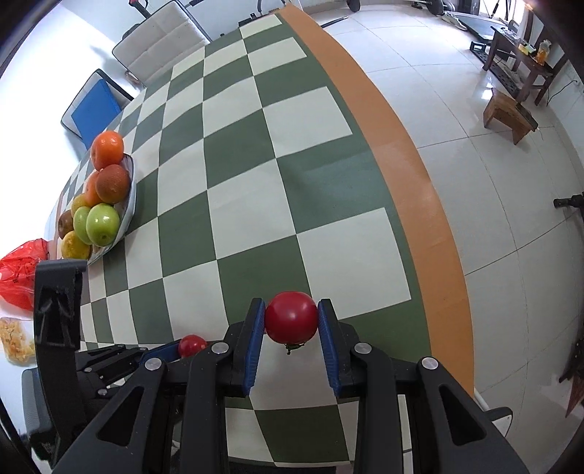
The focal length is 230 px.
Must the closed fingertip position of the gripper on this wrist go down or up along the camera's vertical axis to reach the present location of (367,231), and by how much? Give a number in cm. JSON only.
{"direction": "up", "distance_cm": 4.9}

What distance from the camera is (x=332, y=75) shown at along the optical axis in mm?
191

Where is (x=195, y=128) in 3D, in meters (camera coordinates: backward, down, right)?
(-0.237, -0.150, -0.120)

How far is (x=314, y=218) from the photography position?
177 millimetres

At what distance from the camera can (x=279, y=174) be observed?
19.2 centimetres

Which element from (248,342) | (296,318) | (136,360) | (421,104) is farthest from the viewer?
(421,104)

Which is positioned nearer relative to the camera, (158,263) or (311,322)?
(311,322)

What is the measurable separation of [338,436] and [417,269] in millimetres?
160

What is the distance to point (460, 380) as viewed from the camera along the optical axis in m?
0.120

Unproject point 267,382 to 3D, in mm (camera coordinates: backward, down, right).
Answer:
(-169, 116, -20)

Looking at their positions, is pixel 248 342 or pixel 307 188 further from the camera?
pixel 307 188

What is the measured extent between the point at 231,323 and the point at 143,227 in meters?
0.171

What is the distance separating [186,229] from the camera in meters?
0.215

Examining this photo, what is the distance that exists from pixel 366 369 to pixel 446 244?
126 millimetres

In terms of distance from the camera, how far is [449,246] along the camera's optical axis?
0.140 m

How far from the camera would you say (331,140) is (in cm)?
18.2

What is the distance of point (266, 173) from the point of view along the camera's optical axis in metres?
0.196

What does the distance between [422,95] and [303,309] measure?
4.282ft

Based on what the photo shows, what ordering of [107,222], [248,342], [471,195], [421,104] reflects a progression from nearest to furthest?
[248,342], [107,222], [471,195], [421,104]

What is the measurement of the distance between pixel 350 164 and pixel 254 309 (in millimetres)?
137

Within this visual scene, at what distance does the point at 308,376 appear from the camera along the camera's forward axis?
0.160m

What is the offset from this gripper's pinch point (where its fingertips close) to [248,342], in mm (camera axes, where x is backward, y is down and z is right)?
(45, 2, -18)

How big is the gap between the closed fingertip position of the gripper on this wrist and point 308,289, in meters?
0.044

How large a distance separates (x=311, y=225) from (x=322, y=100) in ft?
0.434

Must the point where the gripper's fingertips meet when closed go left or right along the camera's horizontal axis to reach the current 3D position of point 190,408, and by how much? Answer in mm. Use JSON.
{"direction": "left", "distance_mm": 30}

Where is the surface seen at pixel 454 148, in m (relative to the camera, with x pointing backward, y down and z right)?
(-0.766, -0.463, 0.765)
